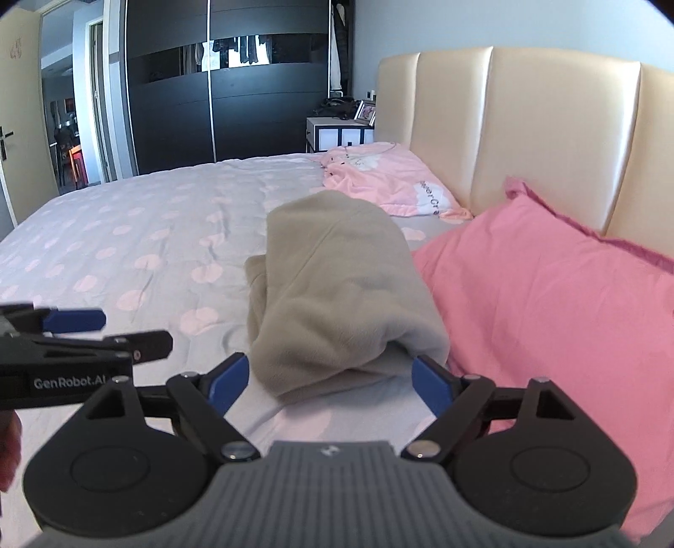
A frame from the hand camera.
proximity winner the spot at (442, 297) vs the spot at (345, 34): The spot at (442, 297).
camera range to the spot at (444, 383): 9.7 cm.
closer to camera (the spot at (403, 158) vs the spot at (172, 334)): The spot at (172, 334).
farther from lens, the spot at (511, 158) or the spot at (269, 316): The spot at (511, 158).
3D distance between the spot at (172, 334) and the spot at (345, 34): 238.0 cm.
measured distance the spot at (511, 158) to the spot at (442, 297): 44.7 cm.
